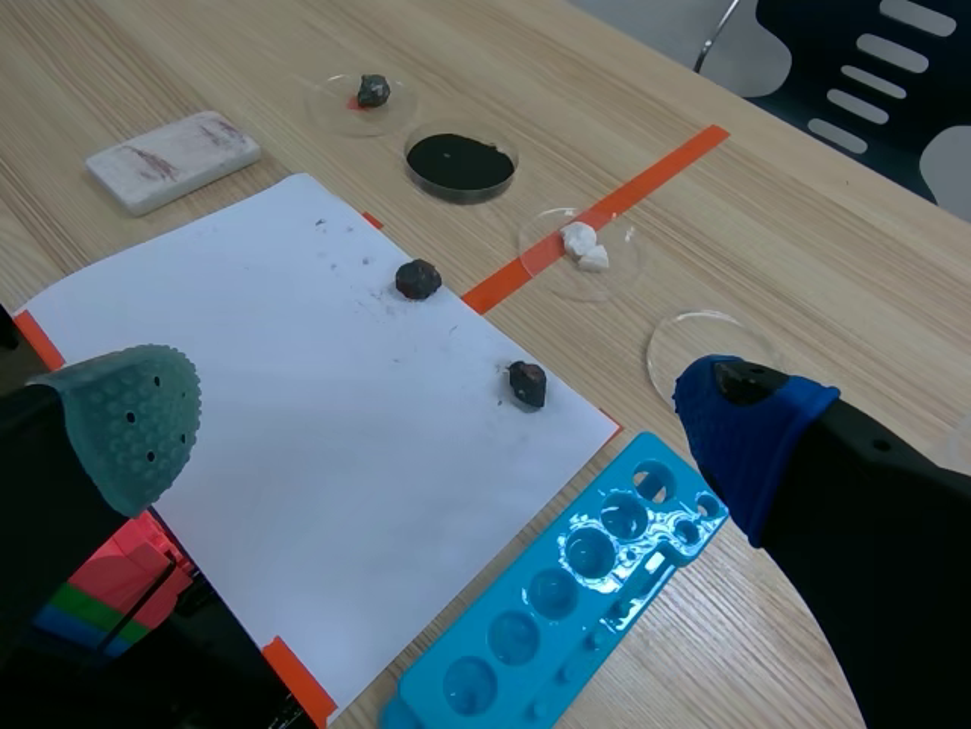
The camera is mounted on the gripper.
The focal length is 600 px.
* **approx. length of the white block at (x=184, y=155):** 10.0 centimetres
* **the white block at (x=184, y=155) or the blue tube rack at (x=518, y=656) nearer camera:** The blue tube rack
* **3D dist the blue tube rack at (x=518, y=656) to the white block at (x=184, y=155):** 39.7 centimetres
